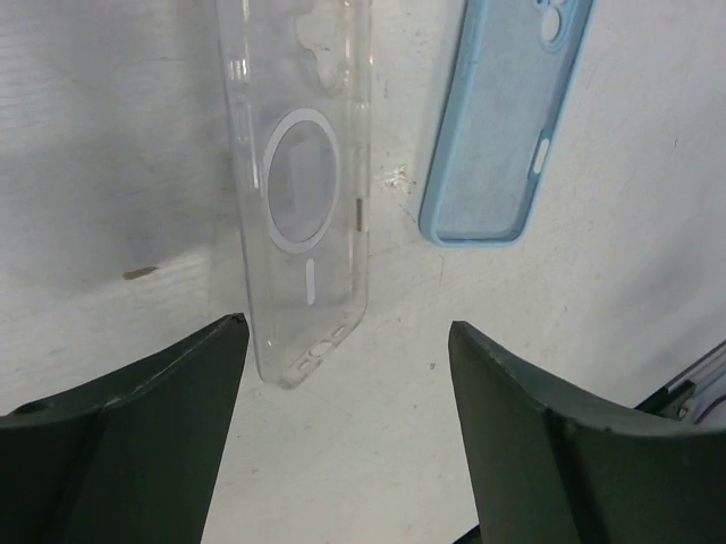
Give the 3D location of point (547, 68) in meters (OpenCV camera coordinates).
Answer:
(0.100, -0.112, 0.236)

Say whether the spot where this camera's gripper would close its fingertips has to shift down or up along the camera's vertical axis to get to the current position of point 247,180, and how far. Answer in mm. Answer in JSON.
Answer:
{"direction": "up", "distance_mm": 56}

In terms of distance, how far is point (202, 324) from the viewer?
0.195m

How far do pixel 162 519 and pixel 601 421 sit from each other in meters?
0.087

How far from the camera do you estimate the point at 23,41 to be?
0.130m

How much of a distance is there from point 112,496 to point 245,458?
6.94 inches

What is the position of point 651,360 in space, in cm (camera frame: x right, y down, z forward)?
(31.8, 9.2, 48.3)

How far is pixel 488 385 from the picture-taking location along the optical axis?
10.5cm

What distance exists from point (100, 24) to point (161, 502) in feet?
0.458

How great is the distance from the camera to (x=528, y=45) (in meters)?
0.225

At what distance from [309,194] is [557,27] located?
0.160m

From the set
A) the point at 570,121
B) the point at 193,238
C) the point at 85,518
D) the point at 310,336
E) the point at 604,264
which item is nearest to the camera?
the point at 85,518

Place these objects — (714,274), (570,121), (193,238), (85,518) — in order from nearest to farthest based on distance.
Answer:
1. (85,518)
2. (193,238)
3. (570,121)
4. (714,274)

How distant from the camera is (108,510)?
0.074 metres

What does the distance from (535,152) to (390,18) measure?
0.120 meters

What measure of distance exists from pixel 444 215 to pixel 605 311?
8.92 inches

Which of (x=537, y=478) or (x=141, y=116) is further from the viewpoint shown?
(x=141, y=116)

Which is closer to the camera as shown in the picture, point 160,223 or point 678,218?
point 160,223

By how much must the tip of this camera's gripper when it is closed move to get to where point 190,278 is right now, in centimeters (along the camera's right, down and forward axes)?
(-6.5, -1.7, 3.4)

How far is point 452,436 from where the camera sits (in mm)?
333

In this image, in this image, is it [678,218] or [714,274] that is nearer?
[678,218]

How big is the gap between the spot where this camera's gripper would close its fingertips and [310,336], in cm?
8.2

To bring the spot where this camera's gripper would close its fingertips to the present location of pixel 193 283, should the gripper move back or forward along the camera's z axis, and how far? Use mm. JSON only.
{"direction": "forward", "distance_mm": 36}

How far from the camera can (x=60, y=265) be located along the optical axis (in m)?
0.158

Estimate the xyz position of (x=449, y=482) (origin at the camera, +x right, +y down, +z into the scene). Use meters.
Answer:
(0.072, 0.166, 0.358)

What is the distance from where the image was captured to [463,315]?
0.284 meters

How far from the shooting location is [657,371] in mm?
504
